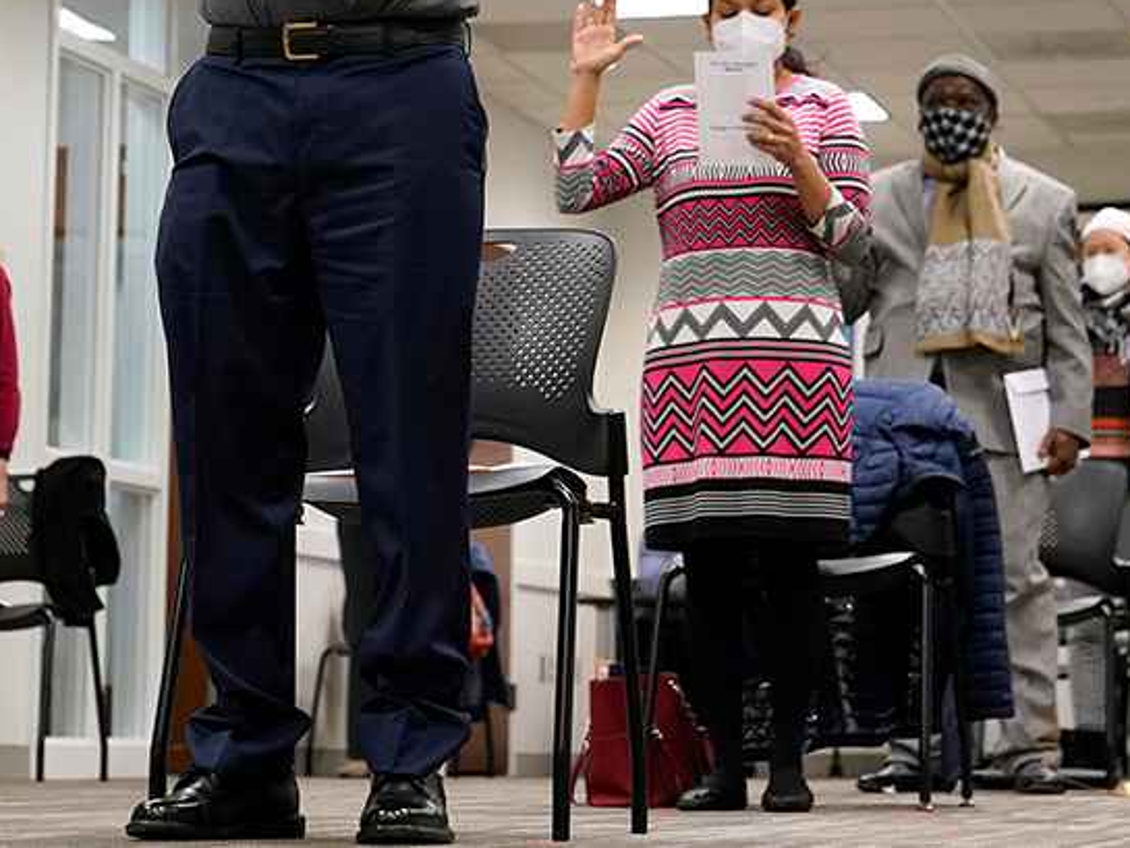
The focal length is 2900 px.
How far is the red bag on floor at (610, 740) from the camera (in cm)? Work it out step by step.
Edges: (662, 674), (661, 807)
Real size ~ 24.7 cm
Size in the image = sqrt((662 - 661)**2 + (807 - 674)**2) = 133 px
Distance = focal length * real size / size in the image = 2900 * 24.7 / 133 = 538.6 cm
